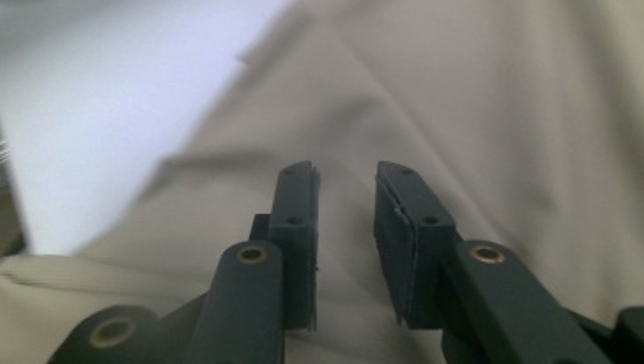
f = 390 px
**How far is point column 542, row 115 from where the picture was taken in cm?**
15.7cm.

**closer to camera: point column 96, row 59 or point column 620, row 39?**
Point column 620, row 39.

**Is point column 531, row 43 further away from the camera than point column 627, row 133? True or false?**
True.

**Determine whether point column 50, row 149 is located at a distance greater than 8cm from the camera. True or false?**
True.

**Estimate how far from the lens point column 2, row 251 is. Answer in cm.**
28.9cm.

